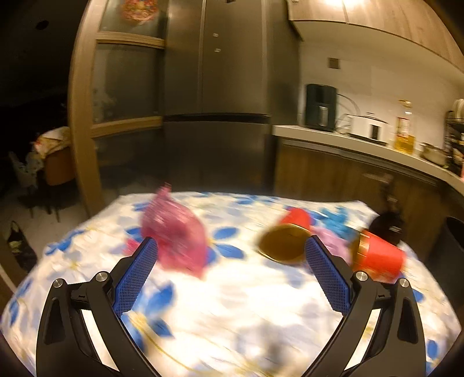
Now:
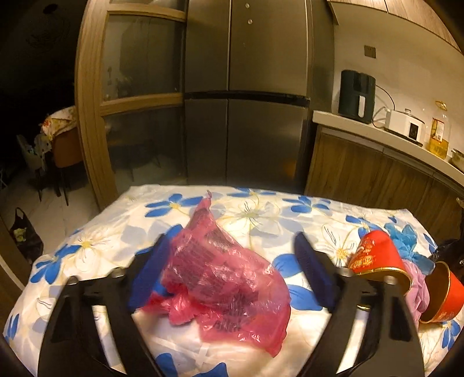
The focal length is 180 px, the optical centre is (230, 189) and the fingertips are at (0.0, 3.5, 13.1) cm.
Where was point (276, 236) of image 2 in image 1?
[220, 218]
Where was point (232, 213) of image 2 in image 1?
[191, 206]
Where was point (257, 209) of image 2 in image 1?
[210, 203]
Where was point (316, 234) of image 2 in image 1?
[252, 216]
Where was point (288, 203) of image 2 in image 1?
[236, 199]
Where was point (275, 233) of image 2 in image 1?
[219, 216]
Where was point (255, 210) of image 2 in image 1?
[208, 204]
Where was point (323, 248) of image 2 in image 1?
[255, 224]
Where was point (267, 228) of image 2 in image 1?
[214, 213]
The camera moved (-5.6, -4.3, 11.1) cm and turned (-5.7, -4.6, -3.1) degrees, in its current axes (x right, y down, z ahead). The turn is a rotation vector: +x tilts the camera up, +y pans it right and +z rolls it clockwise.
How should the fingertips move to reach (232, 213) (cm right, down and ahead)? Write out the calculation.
In image 1: (191, 206)
Lens distortion: small
With the camera's turn undone = (191, 206) rotated by (5.7, 4.6, 3.1) degrees = (206, 186)
Disparity in y = 186 - 213 = -27 px
Pixels from centre = 186 - 189 = -3 px
Depth = (focal length * move down - pixels from centre * move ahead) / disparity = (180 * (-4.3) - (-3) * 11.1) / (-27) = (-774 - (-33.3)) / (-27) = -740.7 / (-27) = 27.4 cm
Right of the camera = (x - centre x) * depth / focal length = (232 - 230) * 27.4 / 180 = 0.3 cm
Down from the camera = (y - centre y) * depth / focal length = (213 - 189) * 27.4 / 180 = 3.7 cm
From the fingertips = (right, down, depth) - fingertips = (0.3, 3.7, 27.4) - (0.0, 3.5, 13.1) = (0.3, 0.2, 14.3) cm
Would the fingertips close on that exact spot? no
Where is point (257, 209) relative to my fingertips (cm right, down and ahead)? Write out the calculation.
In image 1: (210, 203)
Lens distortion: small
With the camera's turn undone = (210, 203) rotated by (5.7, 4.6, 3.1) degrees = (224, 184)
Disparity in x = 224 - 257 = -33 px
Pixels from centre = 224 - 230 = -6 px
Depth = (focal length * move right - pixels from centre * move ahead) / disparity = (180 * (-5.6) - (-6) * 11.1) / (-33) = (-1008 - (-66.6)) / (-33) = -941.4 / (-33) = 28.5 cm
Right of the camera = (x - centre x) * depth / focal length = (257 - 230) * 28.5 / 180 = 4.3 cm
Down from the camera = (y - centre y) * depth / focal length = (209 - 189) * 28.5 / 180 = 3.2 cm
From the fingertips = (right, down, depth) - fingertips = (4.3, 3.2, 28.5) - (0.0, 3.5, 13.1) = (4.3, -0.3, 15.4) cm
Would the fingertips close on that exact spot? no
